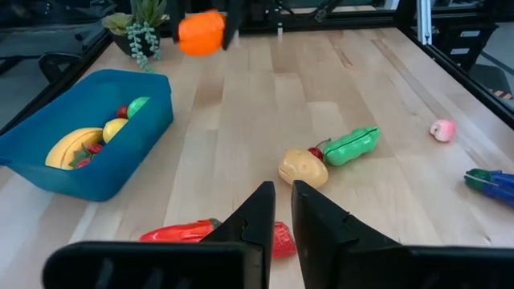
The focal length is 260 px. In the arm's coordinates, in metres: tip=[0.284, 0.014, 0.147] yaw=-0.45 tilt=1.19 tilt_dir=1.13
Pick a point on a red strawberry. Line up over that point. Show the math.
Red strawberry: pixel (284, 246)
Spot straight below the gripper: below the picture
Gap right in the picture ≈ 0.008 m
Gap up in the picture ≈ 0.046 m
Picture right, in the arm's axes = (cos(yaw), sin(yaw)) = (cos(-0.45), sin(-0.45)) = (0.900, -0.435)
Picture up, in the arm's axes = (-sin(yaw), cos(yaw)) = (0.435, 0.900)
Move = gap right · picture right + gap up · picture up = 0.008 · (0.900, -0.435) + 0.046 · (0.435, 0.900) = (0.027, 0.038) m
Goal = tip + move = (0.284, 0.014) + (0.027, 0.038) = (0.311, 0.052) m
Distance to move = √(0.027² + 0.038²) = 0.047 m
Lined up before the move (within 0.02 m)? 0.047 ≥ 0.02, so no
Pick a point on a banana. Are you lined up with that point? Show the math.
Banana: pixel (86, 136)
Spot straight below the gripper: below the picture
Gap right in the picture ≈ -0.242 m
Gap up in the picture ≈ 0.193 m
Picture right, in the arm's axes = (cos(yaw), sin(yaw)) = (cos(-0.45), sin(-0.45)) = (0.900, -0.435)
Picture up, in the arm's axes = (-sin(yaw), cos(yaw)) = (0.435, 0.900)
Move = gap right · picture right + gap up · picture up = -0.242 · (0.900, -0.435) + 0.193 · (0.435, 0.900) = (-0.134, 0.279) m
Goal = tip + move = (0.284, 0.014) + (-0.134, 0.279) = (0.150, 0.293) m
Distance to move = √((-0.134)² + 0.279²) = 0.310 m
Lined up (within 0.02 m)? 0.310 ≥ 0.02, so no
